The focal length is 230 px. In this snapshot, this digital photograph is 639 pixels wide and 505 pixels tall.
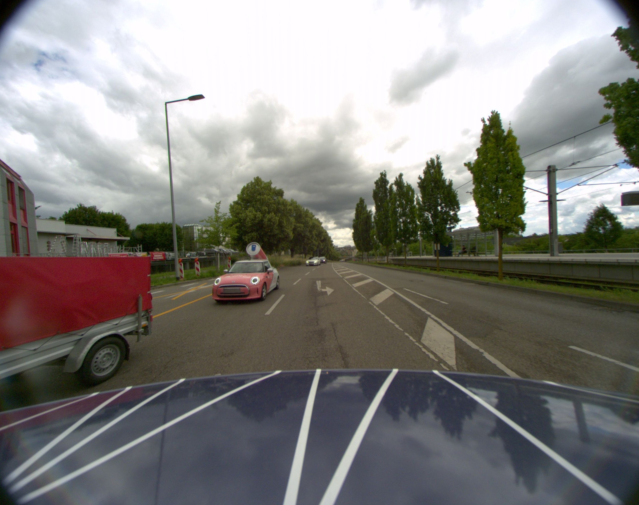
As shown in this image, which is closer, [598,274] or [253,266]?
[253,266]

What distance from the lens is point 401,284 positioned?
38.6 feet

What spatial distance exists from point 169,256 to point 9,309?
2849 centimetres

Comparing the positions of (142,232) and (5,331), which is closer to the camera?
(5,331)

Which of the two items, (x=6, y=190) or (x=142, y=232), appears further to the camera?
(x=142, y=232)

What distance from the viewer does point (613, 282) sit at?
10.8m

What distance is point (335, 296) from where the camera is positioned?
8.83 meters

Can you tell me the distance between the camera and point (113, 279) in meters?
3.24

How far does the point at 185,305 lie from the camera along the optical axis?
807cm

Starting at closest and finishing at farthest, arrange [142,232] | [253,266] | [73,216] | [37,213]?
[253,266]
[37,213]
[73,216]
[142,232]

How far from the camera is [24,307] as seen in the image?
7.45 ft

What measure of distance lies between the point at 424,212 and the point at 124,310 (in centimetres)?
1669

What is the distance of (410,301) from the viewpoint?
764 cm

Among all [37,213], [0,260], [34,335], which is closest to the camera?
[34,335]

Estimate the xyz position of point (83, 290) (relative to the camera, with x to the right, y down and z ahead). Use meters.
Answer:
(-2.93, 0.47, 2.80)

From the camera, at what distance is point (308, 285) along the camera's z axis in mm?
12438

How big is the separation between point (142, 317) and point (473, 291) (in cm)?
1046

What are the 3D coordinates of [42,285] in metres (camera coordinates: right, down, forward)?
(-2.98, 0.36, 2.43)

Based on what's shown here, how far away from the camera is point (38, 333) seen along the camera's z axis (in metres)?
2.36

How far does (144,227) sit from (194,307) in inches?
3140

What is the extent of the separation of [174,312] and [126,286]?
4130 mm

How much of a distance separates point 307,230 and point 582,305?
3650 cm

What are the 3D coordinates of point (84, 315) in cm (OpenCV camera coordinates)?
(-292, 79, 280)
